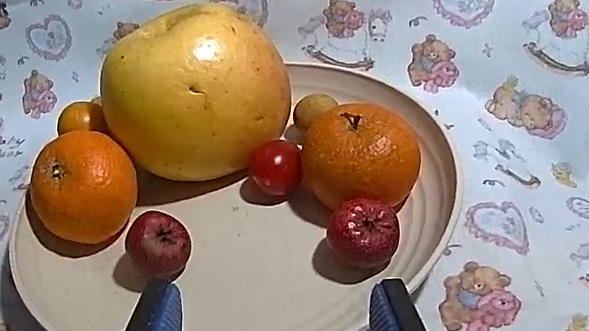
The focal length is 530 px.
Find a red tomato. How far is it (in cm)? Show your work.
Pixel: (273, 168)
Edges: (276, 140), (276, 196)
Span in the image = 196 - 140 = 56 px
Physical span ≈ 2.4 cm
Depth = focal length × physical span / span in the image = 530 × 2.4 / 56 = 22.7 cm
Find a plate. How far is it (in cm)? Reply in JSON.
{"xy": [268, 298], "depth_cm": 19.3}
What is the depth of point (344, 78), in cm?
27.5
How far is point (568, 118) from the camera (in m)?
0.265
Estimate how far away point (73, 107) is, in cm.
24.5
